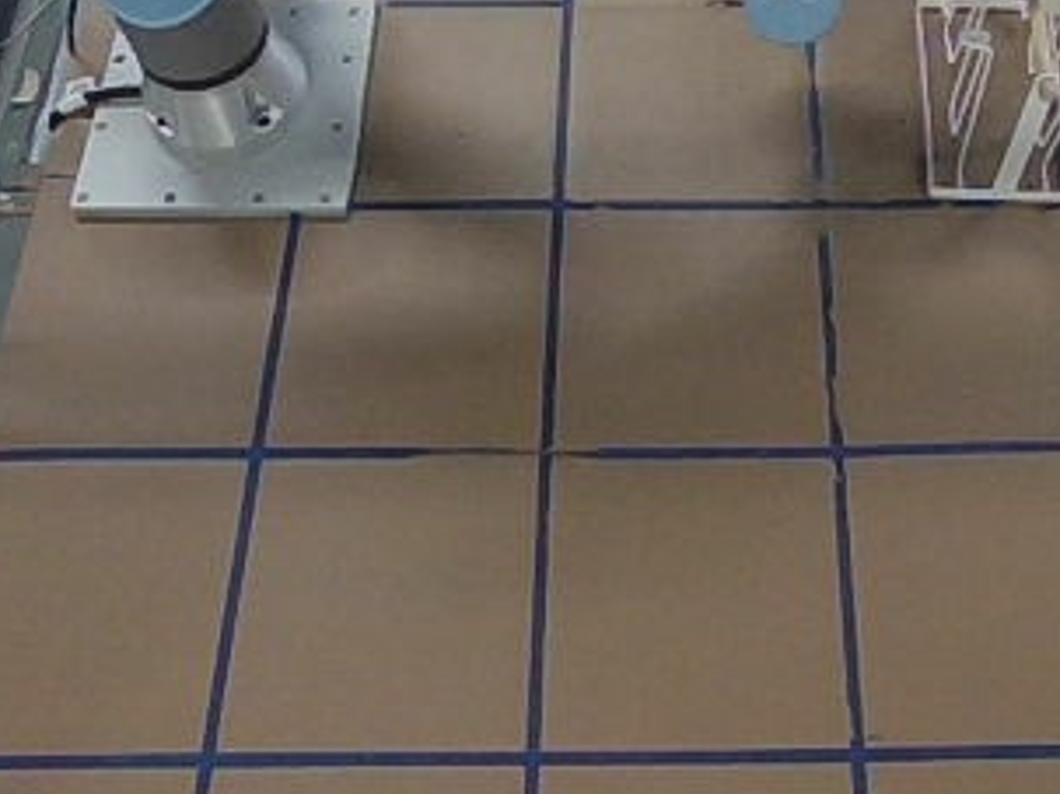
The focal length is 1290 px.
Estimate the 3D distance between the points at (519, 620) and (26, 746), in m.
0.370
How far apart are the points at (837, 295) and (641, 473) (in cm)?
23.5
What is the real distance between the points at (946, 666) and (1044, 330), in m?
0.306
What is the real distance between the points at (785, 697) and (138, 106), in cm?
78.8
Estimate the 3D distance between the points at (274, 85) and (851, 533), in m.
0.643
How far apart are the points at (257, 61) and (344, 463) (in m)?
0.363
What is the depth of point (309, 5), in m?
1.285
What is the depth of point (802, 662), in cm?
97.7
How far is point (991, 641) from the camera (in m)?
0.982
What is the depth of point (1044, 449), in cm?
105.9
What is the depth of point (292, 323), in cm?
112.5
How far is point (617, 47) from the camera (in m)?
1.271
